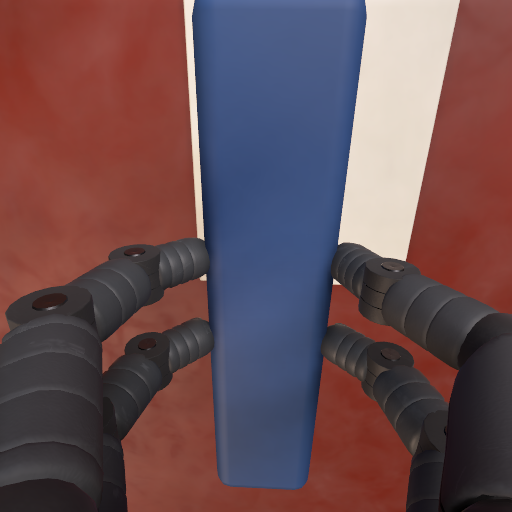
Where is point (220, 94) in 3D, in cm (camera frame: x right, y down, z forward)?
(-1.0, -4.7, 9.6)

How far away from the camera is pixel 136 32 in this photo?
0.204 m

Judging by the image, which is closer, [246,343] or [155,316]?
[246,343]

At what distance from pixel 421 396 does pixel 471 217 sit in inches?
7.41

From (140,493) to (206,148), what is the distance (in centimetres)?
42.8

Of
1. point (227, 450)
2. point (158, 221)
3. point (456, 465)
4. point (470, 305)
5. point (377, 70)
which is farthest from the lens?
point (158, 221)

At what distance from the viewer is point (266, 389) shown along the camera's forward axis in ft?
0.473

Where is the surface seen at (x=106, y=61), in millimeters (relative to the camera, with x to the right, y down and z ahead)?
(-95, -124, 210)

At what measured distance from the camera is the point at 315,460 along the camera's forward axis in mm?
346

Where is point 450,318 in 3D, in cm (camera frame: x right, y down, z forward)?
(4.7, 1.5, 8.0)

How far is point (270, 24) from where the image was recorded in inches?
3.50

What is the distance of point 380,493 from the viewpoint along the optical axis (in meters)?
0.362

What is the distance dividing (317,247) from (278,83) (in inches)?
2.09

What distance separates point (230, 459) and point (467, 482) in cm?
14.7

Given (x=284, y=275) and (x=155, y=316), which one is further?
(x=155, y=316)

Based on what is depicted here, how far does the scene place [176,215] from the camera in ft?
0.815

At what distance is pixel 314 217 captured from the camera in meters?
0.111

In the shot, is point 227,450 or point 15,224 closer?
point 227,450

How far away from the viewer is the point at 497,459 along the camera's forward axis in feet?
0.144

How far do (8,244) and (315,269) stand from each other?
0.262 m

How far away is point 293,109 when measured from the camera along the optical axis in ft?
0.319

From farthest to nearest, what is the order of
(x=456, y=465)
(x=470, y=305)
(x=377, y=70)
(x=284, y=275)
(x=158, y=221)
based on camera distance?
(x=158, y=221) > (x=377, y=70) > (x=284, y=275) > (x=470, y=305) > (x=456, y=465)

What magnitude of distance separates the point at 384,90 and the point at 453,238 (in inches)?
4.70
